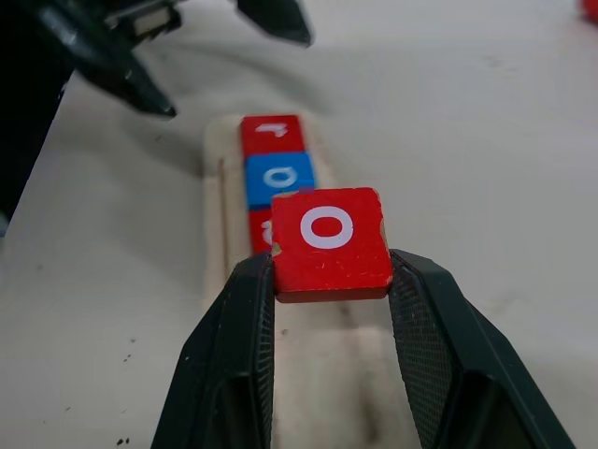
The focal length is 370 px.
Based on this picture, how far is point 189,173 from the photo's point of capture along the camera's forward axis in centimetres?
18.3

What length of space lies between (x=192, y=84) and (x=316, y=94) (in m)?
0.075

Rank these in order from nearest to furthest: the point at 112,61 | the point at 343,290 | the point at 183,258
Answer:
the point at 343,290 < the point at 112,61 < the point at 183,258

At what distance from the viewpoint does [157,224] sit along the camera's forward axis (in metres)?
0.164

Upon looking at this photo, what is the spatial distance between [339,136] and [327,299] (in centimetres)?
12.9

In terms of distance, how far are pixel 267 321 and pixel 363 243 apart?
0.035 meters

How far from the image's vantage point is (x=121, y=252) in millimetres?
154

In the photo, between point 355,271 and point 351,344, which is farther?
point 351,344

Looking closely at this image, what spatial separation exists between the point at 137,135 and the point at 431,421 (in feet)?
0.619

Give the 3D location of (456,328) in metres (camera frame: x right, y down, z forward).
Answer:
(0.028, 0.018, 0.065)

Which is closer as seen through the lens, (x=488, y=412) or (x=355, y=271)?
(x=488, y=412)

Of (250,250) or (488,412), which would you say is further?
(250,250)

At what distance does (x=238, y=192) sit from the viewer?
17.3 centimetres

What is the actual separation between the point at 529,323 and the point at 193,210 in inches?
5.73

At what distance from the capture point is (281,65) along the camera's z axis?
9.51 inches

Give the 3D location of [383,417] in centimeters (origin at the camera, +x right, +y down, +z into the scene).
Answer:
(2.8, 6.2, 11.8)

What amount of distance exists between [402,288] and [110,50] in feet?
0.386

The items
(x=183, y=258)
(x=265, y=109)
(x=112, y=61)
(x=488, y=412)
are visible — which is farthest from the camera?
(x=265, y=109)

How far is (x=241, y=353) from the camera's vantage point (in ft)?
0.207

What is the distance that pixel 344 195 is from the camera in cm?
10.6

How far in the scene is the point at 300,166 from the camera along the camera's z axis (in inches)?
6.82

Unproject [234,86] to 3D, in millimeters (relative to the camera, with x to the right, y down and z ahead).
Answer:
(-37, -84, 226)

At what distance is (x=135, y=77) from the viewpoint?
123 millimetres
